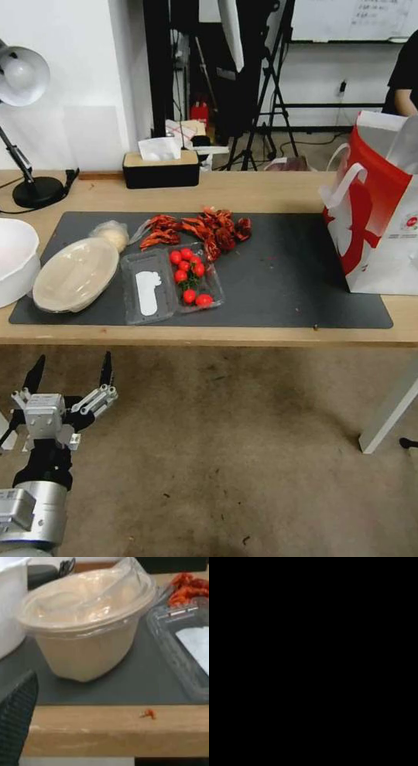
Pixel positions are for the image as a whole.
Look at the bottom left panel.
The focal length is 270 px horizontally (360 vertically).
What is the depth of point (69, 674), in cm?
29.6
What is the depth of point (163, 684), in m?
0.299
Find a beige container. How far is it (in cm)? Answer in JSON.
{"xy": [87, 615], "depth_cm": 25.6}
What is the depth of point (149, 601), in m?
0.299
